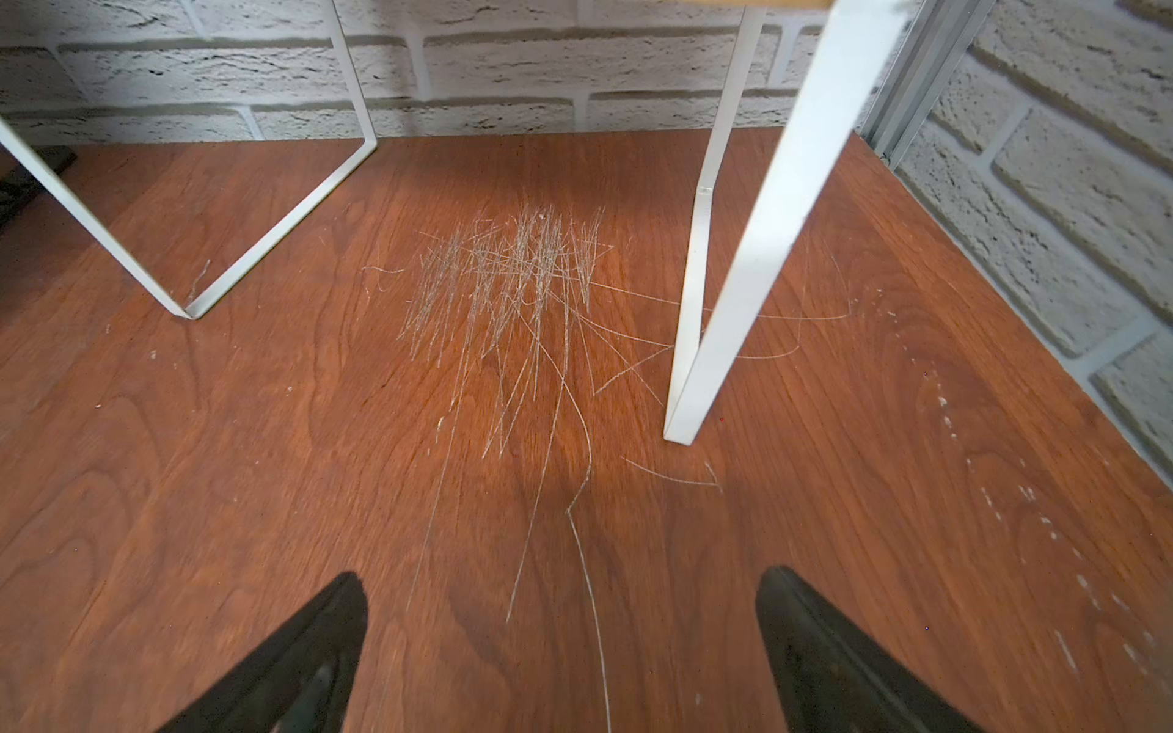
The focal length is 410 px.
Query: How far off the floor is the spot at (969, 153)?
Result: Its height is 1.5 cm.
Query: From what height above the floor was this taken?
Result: The camera is at 18.2 cm.
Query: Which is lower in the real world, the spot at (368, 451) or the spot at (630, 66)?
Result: The spot at (368, 451) is lower.
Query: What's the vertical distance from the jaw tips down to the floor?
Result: The tips are 7.6 cm up.
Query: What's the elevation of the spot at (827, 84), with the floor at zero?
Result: Its height is 14.8 cm.
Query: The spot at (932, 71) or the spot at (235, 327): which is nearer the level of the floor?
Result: It's the spot at (235, 327).
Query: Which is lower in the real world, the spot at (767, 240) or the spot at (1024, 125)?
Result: It's the spot at (1024, 125).
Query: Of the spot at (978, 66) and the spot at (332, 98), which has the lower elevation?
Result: The spot at (332, 98) is lower.
